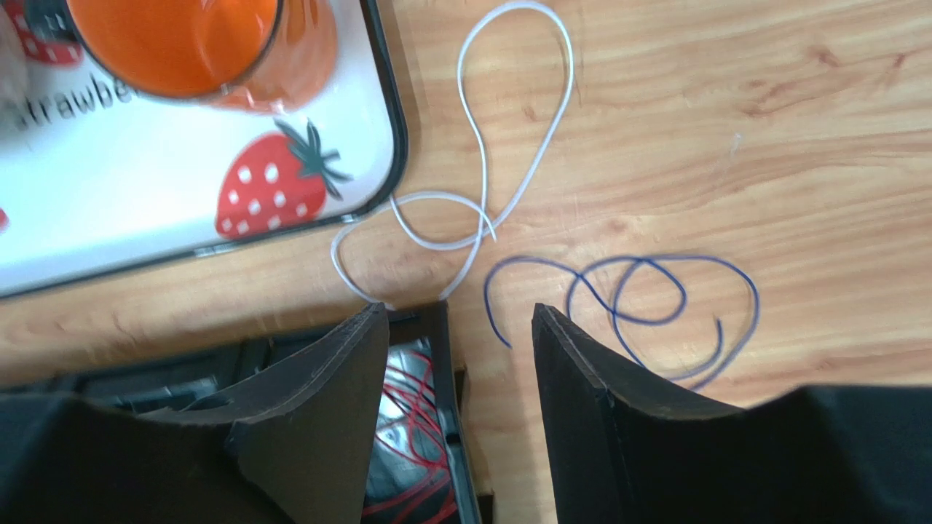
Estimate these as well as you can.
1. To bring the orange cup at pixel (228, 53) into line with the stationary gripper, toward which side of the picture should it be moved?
right
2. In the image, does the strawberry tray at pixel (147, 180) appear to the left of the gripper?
yep
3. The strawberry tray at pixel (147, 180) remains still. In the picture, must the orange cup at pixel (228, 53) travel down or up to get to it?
down
